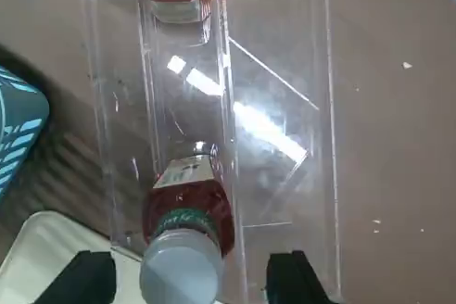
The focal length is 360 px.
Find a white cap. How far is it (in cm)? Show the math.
Position in the image: (182, 261)
Endpoints: (141, 269), (220, 279)
Size in pixels = √((220 − 141)² + (279 − 269)²) = 80 px
True size ≈ 3.7 cm
Distance from the camera = focal length × true size ÷ size in pixels = 360 × 3.7 ÷ 80 = 16.6 cm
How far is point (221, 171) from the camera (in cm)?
44.2
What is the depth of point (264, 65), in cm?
43.0
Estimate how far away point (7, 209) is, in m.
0.45
